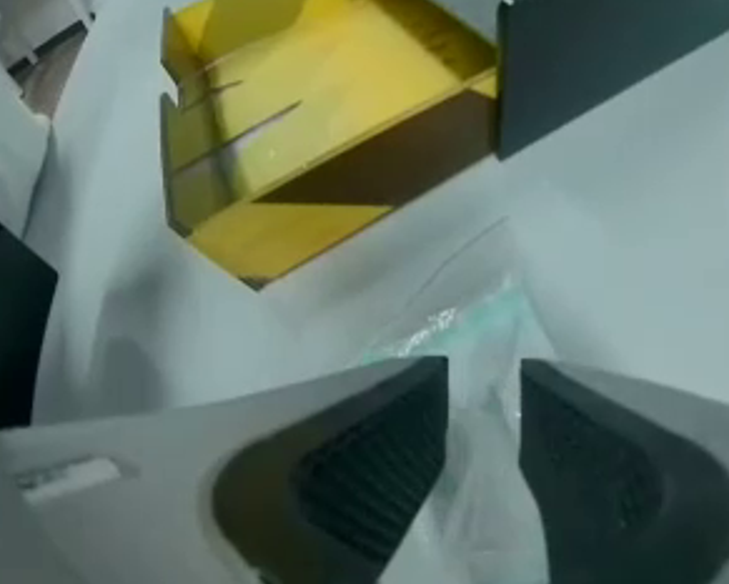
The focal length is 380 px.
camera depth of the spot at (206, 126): 0.205 m.
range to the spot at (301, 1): 0.224 m.
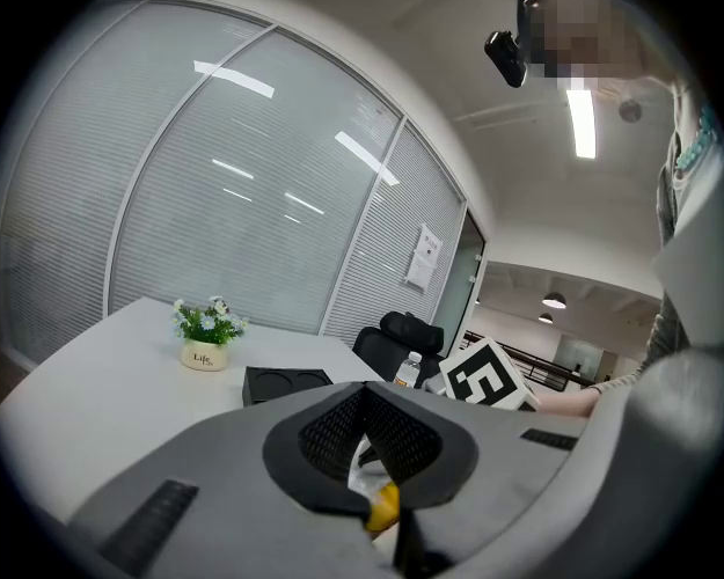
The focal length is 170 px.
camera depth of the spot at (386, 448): 0.076 m.
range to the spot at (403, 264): 1.293 m.
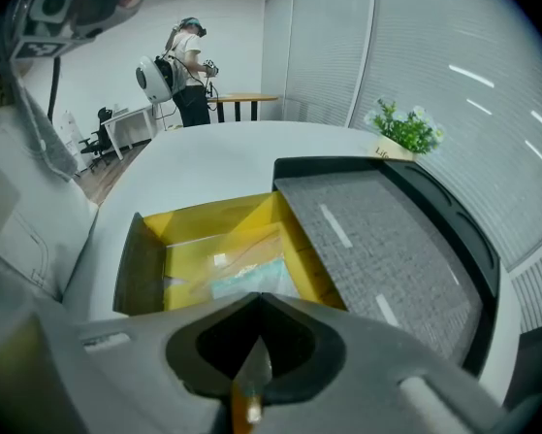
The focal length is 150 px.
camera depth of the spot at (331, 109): 0.930 m.
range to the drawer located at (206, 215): 0.122 m.
